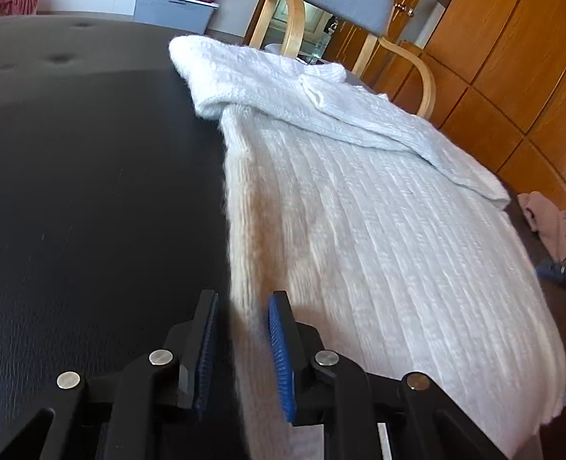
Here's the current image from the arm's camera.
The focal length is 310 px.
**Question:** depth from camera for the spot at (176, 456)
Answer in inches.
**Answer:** That's 3.1 in.

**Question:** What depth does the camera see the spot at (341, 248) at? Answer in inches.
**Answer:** Maybe 6.8 in.

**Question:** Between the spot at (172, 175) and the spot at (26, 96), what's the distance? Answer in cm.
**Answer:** approx 15.1 cm

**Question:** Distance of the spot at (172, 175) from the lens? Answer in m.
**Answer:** I'd say 0.168 m.

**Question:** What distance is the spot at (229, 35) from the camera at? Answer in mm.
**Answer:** Estimated at 2164 mm.

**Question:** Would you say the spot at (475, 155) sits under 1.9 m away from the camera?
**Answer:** Yes

